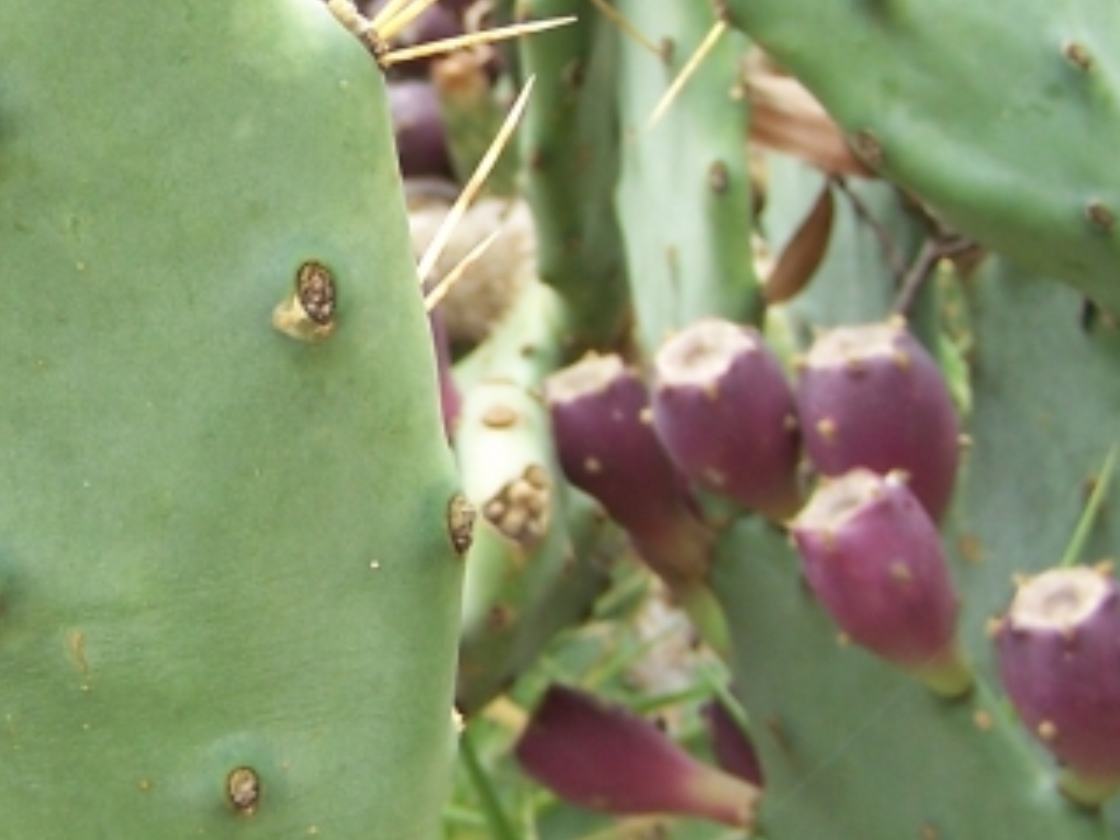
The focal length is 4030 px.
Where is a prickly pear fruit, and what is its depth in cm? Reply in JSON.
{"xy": [1083, 673], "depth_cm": 66.2}
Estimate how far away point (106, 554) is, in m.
0.527
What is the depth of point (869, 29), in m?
0.700
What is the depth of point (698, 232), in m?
0.774
